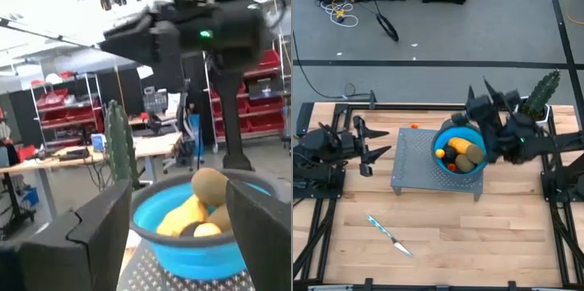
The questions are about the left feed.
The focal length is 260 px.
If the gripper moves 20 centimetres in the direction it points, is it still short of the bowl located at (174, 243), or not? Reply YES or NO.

NO

